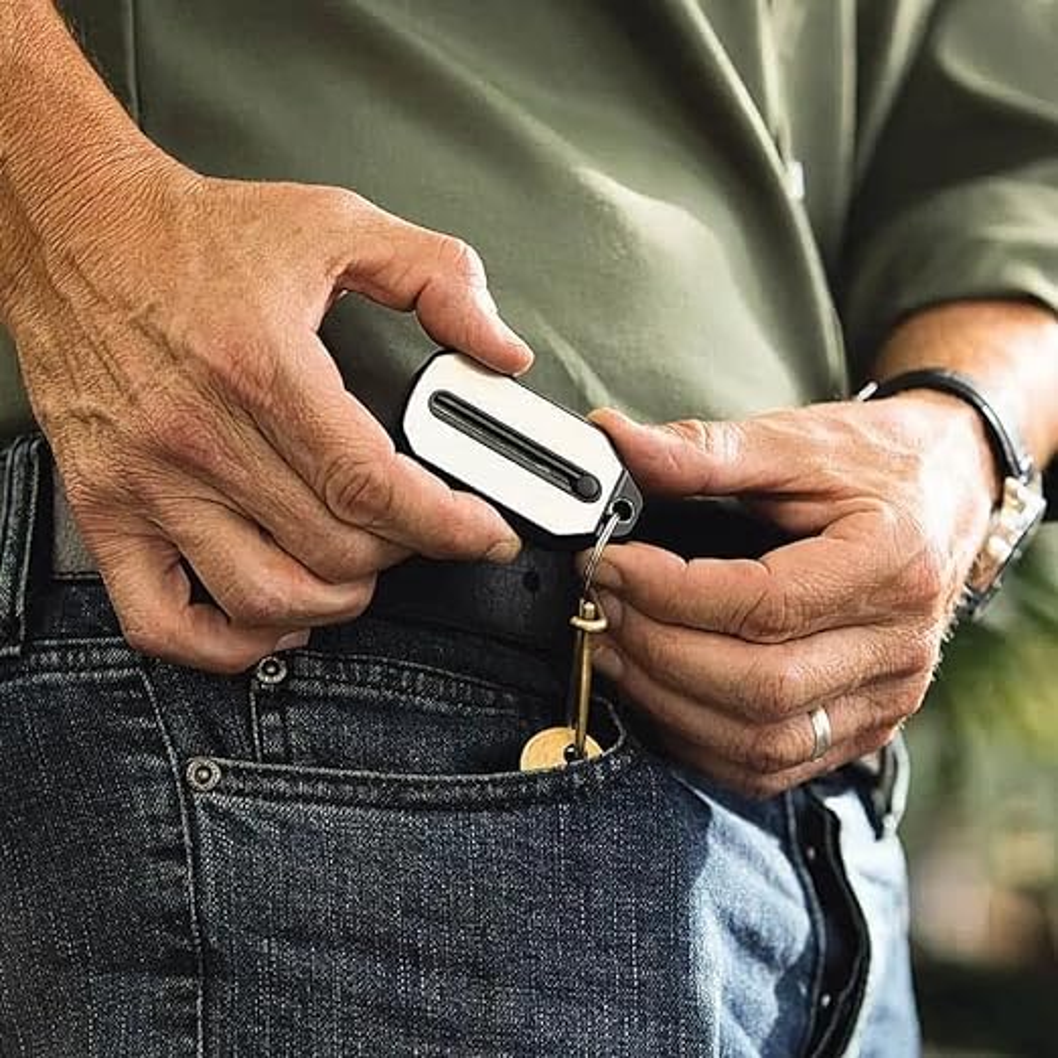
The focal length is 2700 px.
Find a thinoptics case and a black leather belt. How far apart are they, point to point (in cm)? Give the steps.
Thinoptics case: at (519, 452), depth ≈ 77.3 cm
Black leather belt: at (546, 596), depth ≈ 82.7 cm
Difference across the image ≈ 4.3 cm
Depth difference = 82.7 - 77.3 = 5.4 cm
Total distance = √(difference across the image² + depth difference²) = √(4.3² + 5.4²) = 6.9 cm
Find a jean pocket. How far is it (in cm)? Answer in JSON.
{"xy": [390, 734], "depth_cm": 80.1}
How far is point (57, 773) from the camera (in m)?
0.793
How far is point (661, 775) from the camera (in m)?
0.831
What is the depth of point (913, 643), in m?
0.846
